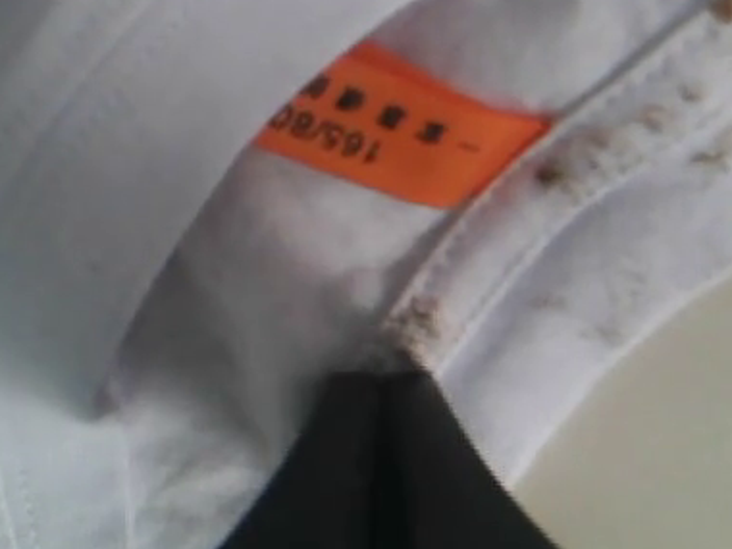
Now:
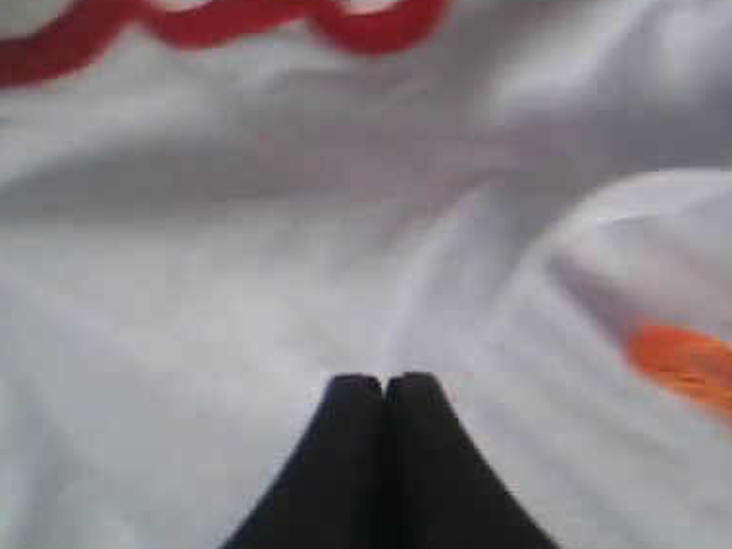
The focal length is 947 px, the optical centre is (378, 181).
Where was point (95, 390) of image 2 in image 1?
out of view
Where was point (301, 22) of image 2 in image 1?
out of view
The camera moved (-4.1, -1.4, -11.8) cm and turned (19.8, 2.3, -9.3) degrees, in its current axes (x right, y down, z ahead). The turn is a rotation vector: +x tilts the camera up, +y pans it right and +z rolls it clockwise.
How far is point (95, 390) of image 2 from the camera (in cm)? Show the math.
Match in image 1: out of view, so can't triangulate
Estimated depth ≈ 23.5 cm
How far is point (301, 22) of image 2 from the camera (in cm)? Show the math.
Match in image 1: out of view, so can't triangulate
Estimated depth ≈ 24.0 cm
